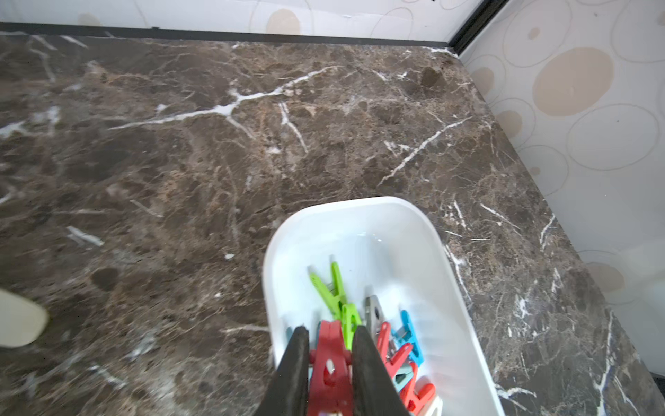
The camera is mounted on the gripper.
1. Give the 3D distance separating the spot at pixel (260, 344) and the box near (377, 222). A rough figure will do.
Measured point to point, the spot at pixel (260, 344) and the box near (377, 222) are 15 centimetres apart.
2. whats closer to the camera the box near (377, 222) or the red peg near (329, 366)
Depth-wise, of the box near (377, 222) and the red peg near (329, 366), the nearer is the red peg.
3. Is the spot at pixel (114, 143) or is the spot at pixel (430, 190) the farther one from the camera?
Of the two, the spot at pixel (114, 143) and the spot at pixel (430, 190), the farther is the spot at pixel (430, 190).
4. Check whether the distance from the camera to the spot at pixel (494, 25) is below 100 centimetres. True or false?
true
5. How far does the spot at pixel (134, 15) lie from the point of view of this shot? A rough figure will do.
The camera's distance to the spot at pixel (134, 15) comes out to 26 centimetres.
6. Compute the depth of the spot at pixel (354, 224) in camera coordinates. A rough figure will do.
Measured from the camera, the spot at pixel (354, 224) is 24 centimetres away.
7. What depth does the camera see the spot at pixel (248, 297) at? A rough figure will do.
Relative to the camera, the spot at pixel (248, 297) sits at a depth of 21 centimetres.
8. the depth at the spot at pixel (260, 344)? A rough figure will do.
The camera sees the spot at pixel (260, 344) at a depth of 20 centimetres.
